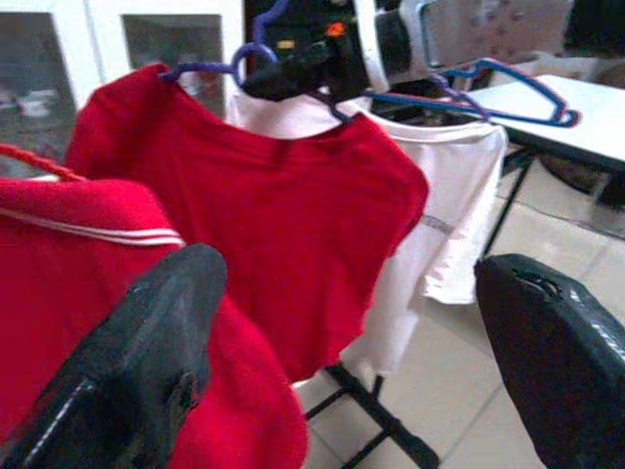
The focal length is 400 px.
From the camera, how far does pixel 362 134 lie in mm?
352

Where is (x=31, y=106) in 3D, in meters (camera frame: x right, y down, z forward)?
(-0.600, -0.271, 0.834)

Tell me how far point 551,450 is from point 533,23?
0.817ft

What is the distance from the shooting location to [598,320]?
65 mm

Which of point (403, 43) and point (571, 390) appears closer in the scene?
point (571, 390)

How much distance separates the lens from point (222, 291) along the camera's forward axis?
3.92 inches

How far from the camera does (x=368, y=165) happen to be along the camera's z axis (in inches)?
14.26

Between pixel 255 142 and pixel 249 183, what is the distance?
41mm

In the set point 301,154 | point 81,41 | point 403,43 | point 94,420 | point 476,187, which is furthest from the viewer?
point 81,41

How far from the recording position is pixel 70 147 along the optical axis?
393 millimetres

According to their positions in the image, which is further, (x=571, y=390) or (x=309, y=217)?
(x=309, y=217)

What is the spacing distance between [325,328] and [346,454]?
22.20 inches

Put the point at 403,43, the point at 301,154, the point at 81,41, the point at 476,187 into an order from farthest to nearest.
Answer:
the point at 81,41, the point at 476,187, the point at 301,154, the point at 403,43

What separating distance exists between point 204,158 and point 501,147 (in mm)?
367

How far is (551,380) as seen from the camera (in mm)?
71

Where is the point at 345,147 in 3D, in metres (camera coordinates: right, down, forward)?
(0.026, -0.080, 0.364)

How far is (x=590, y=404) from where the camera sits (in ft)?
0.20

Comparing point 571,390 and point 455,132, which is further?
point 455,132

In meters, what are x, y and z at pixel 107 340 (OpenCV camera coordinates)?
(-0.033, 0.017, 0.062)

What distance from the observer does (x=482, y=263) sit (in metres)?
0.09

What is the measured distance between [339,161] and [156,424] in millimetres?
325

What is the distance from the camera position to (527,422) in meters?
0.08

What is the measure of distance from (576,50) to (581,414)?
24.7 cm
